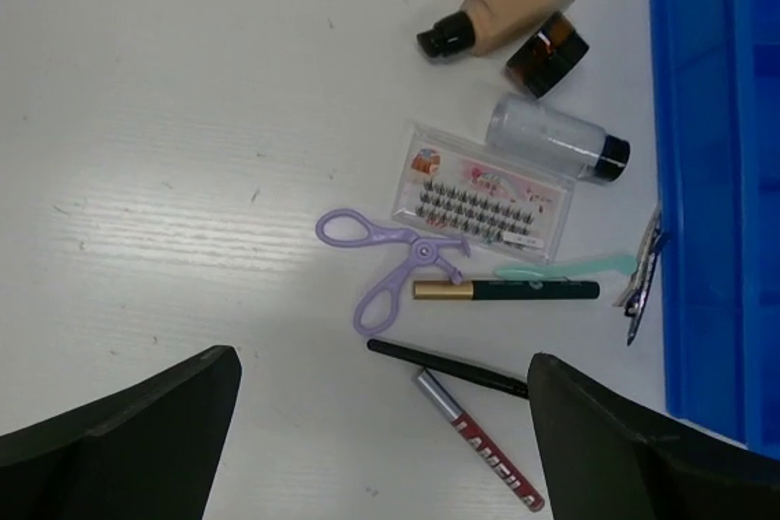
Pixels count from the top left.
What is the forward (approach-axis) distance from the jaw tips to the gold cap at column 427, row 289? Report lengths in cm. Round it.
15 centimetres

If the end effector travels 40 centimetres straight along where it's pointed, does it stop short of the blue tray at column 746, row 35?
no

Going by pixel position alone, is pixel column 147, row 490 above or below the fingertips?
below

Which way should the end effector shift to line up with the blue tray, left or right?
right

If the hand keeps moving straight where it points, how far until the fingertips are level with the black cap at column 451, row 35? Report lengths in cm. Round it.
26 centimetres

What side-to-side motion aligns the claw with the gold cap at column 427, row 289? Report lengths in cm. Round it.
2 centimetres right

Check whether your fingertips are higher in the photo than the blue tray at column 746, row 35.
no

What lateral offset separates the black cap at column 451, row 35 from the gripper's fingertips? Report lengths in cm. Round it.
4 centimetres right

